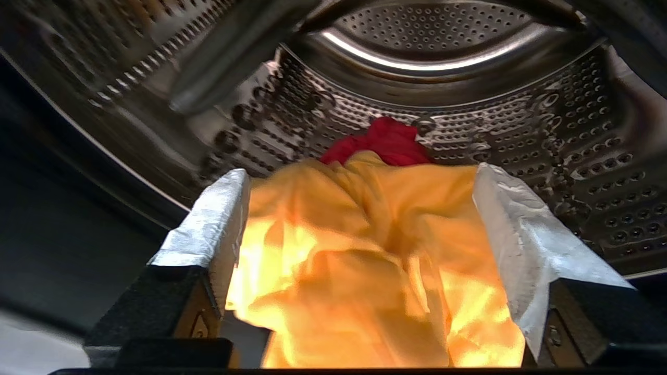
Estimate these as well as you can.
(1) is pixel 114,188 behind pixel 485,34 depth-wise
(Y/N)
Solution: N
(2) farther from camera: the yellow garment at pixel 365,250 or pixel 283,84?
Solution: pixel 283,84
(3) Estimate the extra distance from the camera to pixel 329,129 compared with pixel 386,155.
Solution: 4.9 inches
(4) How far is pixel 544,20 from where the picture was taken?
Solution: 18.1 inches
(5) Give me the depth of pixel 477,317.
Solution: 7.9 inches
